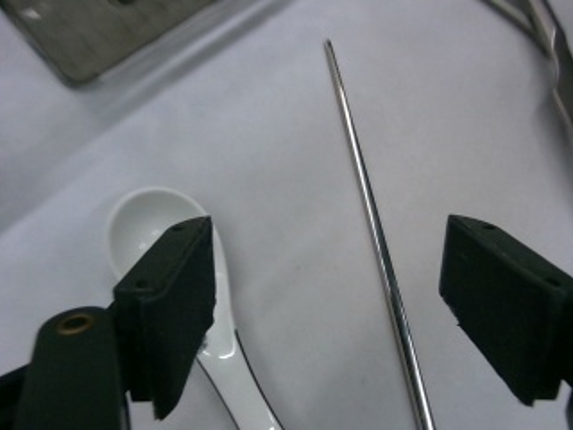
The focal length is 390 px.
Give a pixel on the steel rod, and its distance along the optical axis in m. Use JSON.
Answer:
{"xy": [373, 223], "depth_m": 0.184}

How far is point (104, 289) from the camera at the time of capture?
0.165 metres

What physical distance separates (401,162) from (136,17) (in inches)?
5.46

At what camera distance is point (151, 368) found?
68 millimetres

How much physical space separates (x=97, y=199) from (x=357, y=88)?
5.36 inches

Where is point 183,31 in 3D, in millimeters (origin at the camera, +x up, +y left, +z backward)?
(92, 52, -196)

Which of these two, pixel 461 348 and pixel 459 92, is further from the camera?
pixel 459 92

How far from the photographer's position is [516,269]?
7.2 cm

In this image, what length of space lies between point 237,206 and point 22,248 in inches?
3.59

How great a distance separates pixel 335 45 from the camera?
0.671 feet

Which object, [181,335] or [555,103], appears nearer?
[181,335]

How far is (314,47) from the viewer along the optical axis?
203 mm

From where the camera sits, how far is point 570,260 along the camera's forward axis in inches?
7.51

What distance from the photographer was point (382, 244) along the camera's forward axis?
18.2cm

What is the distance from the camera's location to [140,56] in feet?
0.626

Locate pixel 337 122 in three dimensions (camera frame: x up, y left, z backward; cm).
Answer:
(4.6, -2.6, -19.4)

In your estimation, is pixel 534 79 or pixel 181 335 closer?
pixel 181 335

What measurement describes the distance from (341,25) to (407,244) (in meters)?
0.122
